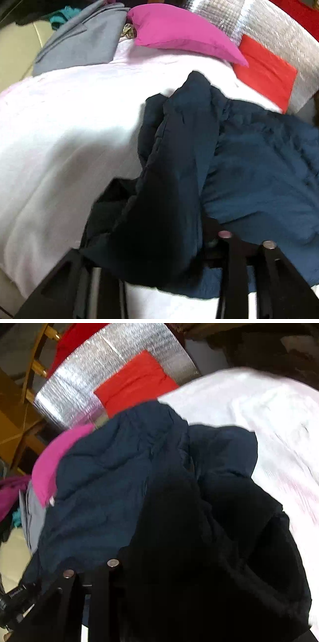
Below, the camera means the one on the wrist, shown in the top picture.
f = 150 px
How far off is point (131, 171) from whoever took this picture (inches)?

7.1 in.

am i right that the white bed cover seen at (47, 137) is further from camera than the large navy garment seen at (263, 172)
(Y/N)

Y.

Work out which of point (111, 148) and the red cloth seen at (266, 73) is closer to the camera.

Point (111, 148).

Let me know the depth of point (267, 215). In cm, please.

12.0 cm.

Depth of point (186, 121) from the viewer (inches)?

6.1 in.

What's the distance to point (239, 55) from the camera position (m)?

0.351 m.

